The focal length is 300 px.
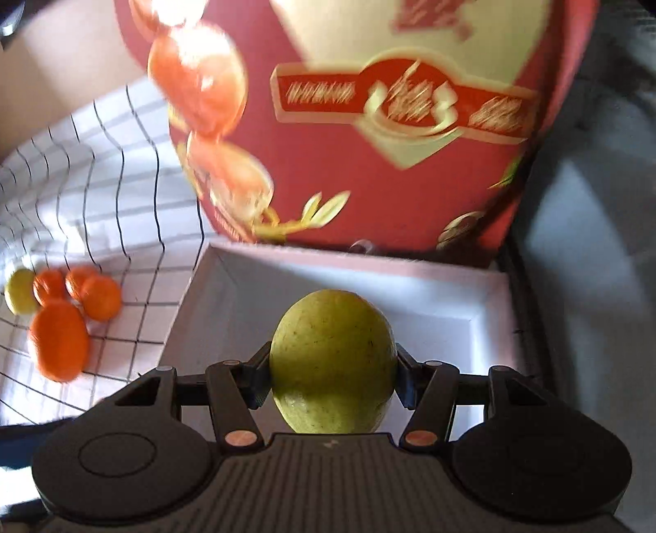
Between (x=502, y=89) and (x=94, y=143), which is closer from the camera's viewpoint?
(x=502, y=89)

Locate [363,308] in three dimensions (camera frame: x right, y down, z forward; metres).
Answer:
(0.012, 0.012, 0.110)

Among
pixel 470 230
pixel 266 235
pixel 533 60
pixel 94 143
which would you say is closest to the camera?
pixel 533 60

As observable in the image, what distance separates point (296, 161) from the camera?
14.7 cm

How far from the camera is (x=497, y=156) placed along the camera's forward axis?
11.8 centimetres

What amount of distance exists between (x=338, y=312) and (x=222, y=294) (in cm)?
13.0

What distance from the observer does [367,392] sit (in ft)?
0.32

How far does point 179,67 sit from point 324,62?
0.08 m

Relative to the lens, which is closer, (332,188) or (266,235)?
(332,188)

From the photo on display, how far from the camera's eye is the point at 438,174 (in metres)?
0.14

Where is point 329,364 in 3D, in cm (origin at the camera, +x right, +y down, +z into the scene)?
(0.0, 2.8, 9.6)

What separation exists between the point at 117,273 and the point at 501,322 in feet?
1.17

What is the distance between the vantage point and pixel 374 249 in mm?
184

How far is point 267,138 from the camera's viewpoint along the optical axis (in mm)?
140

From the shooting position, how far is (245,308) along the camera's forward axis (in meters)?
0.23

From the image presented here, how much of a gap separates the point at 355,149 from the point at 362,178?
17mm

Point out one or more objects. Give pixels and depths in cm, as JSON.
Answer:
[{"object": "white box", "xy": [230, 287], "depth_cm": 21.5}, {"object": "lemon", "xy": [333, 361], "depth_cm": 9.6}, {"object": "red lid", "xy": [369, 164], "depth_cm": 13.9}, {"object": "thin black grid", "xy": [103, 172], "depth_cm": 25.7}]

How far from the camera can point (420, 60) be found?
9.3 centimetres
